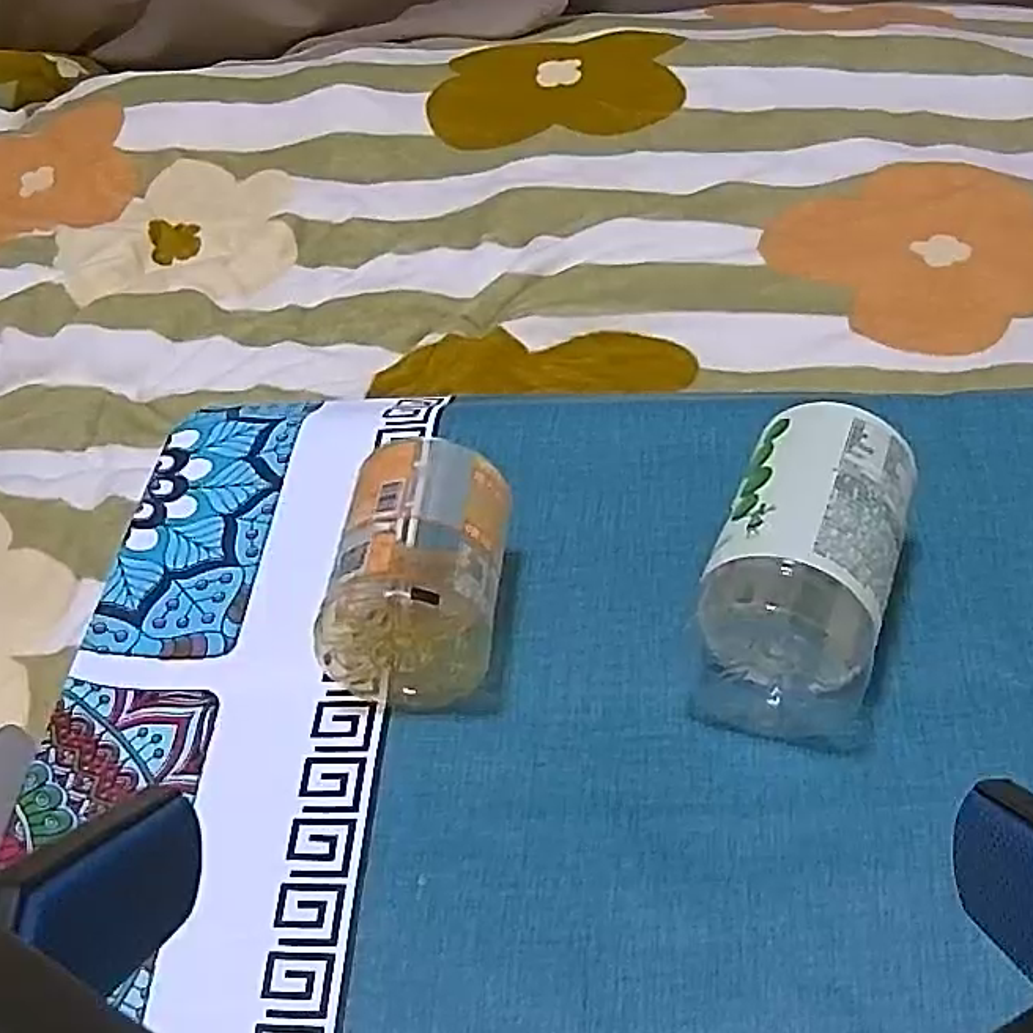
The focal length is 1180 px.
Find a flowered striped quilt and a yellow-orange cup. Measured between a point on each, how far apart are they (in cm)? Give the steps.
Flowered striped quilt: at (603, 192), depth ≈ 101.7 cm
Yellow-orange cup: at (421, 592), depth ≈ 37.5 cm
Offset across the image ≈ 32.8 cm
Depth offset = 101.7 − 37.5 = 64.2 cm
Straight-line distance = √(offset across the image² + depth offset²) = √(32.8² + 64.2²) = 72.1 cm
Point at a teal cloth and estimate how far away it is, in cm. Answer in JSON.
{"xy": [651, 857], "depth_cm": 36.3}
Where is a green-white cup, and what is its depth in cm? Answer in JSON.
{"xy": [807, 572], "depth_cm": 36.4}
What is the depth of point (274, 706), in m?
0.42
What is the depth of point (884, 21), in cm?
125.8
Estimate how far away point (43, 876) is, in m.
0.10
